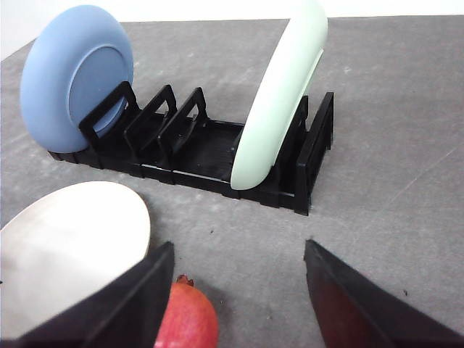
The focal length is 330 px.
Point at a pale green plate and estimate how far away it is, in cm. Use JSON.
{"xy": [279, 95], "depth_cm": 24.7}
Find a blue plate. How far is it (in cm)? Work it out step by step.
Pixel: (76, 76)
Edge pixels: (32, 136), (114, 17)
Span in the image = √((114 − 32)² + (136 − 17)²) = 145 px
Actual span ≈ 18.0 cm
Distance = focal length × actual span / span in the image = 330 × 18.0 / 145 = 41.0 cm
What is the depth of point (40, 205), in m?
0.41
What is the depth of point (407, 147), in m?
0.39
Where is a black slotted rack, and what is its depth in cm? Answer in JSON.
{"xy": [211, 155], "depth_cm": 44.3}
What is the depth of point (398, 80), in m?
0.48
